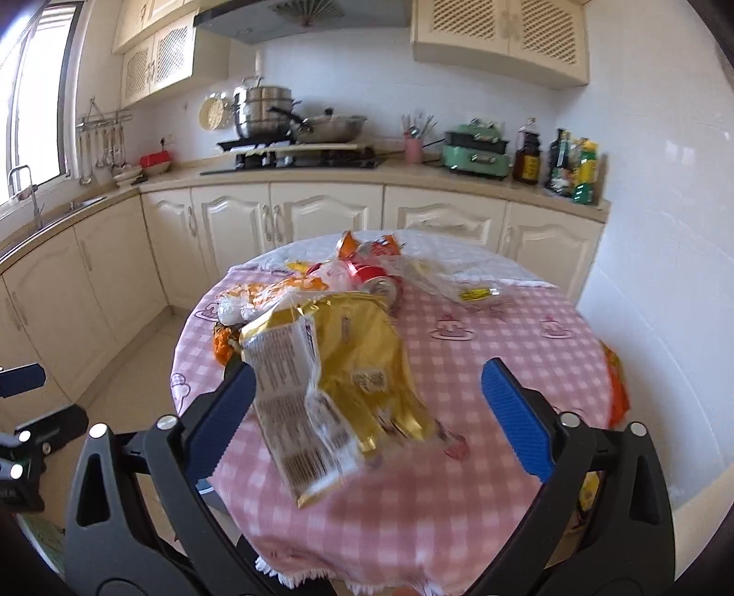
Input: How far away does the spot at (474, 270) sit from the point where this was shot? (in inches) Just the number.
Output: 18.0
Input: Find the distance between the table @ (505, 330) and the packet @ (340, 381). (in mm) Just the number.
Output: 246
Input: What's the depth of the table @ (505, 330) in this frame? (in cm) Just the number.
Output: 32.0
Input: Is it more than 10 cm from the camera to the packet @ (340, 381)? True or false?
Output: True.
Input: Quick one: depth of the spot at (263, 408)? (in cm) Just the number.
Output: 15.8
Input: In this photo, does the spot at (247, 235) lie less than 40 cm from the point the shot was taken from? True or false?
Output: False.
